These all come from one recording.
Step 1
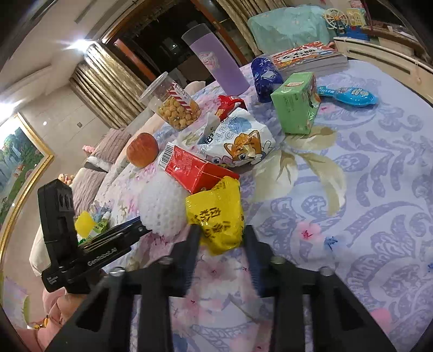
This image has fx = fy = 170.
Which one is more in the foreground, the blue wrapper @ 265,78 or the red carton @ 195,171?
red carton
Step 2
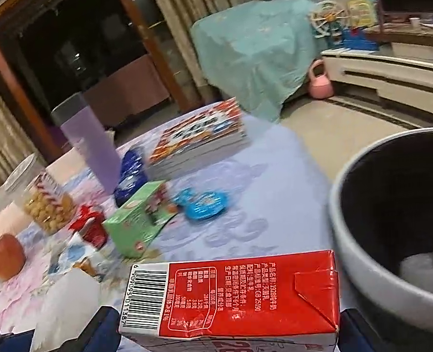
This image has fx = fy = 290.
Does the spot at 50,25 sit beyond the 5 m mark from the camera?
no
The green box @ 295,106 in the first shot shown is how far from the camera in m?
0.133
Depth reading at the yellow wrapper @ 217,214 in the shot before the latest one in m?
0.113
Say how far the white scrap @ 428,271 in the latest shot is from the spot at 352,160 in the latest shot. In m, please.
0.151
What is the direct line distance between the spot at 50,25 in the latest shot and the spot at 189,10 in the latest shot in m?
1.800
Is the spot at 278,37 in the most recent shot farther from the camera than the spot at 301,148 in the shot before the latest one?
yes
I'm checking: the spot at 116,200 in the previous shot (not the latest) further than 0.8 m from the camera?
no
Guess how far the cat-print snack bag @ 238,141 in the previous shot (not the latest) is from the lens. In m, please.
0.155
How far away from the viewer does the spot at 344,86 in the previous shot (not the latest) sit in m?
0.158
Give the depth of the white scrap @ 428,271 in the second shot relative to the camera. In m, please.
0.233
